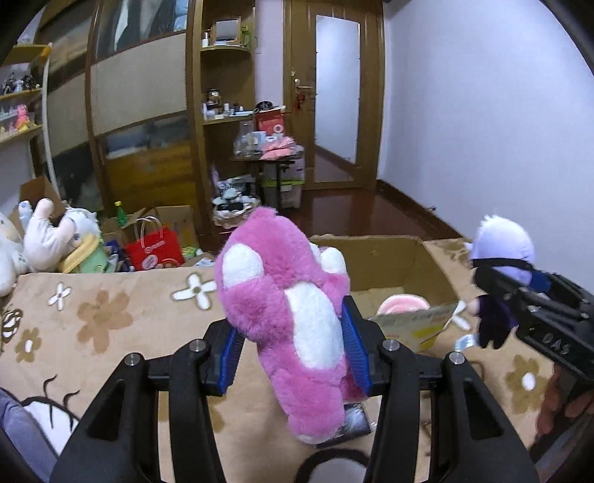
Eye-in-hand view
### ok so the point at column 381, row 256 and the point at column 167, row 201, which one is further away from the camera in this shot
The point at column 167, row 201

### quick check: the point at column 218, row 199 or the point at column 214, row 289 closer to cam?
The point at column 214, row 289

### depth check: the point at column 129, row 135 beyond the point at column 196, row 277?
Yes

### How far apart, point to point, are the point at column 129, row 135 and the point at column 214, row 289?
Around 50.3 inches

### Report the depth value at the point at column 201, row 293.
Around 15.2 inches

### Say how far the point at column 218, row 199 is from the point at column 201, row 293.
Around 39.7 inches

